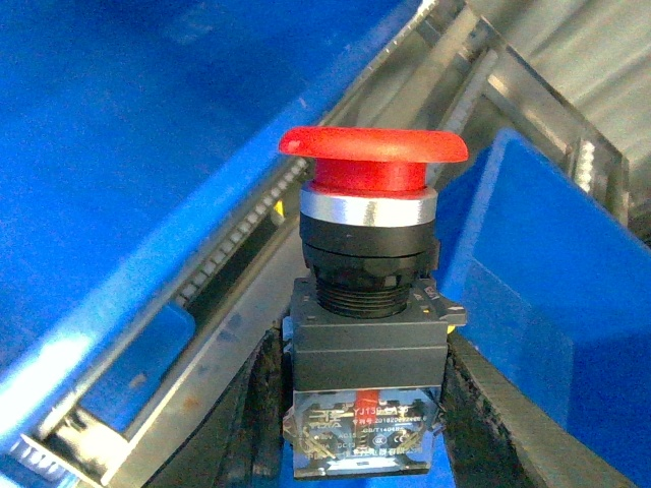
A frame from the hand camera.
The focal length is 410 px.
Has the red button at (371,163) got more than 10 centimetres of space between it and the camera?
no
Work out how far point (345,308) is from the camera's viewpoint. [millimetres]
about 84 millimetres
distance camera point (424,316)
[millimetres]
about 85 millimetres
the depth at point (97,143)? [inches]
about 13.4 inches
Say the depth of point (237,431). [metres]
about 0.068 metres
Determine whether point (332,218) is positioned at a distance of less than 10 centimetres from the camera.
yes
